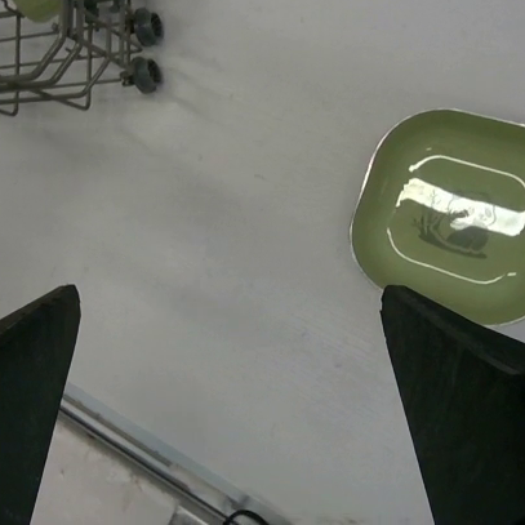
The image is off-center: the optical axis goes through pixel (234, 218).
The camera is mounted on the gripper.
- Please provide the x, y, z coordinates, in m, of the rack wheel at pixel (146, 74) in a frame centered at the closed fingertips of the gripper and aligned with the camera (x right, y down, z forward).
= (-0.081, -0.159, 0.325)
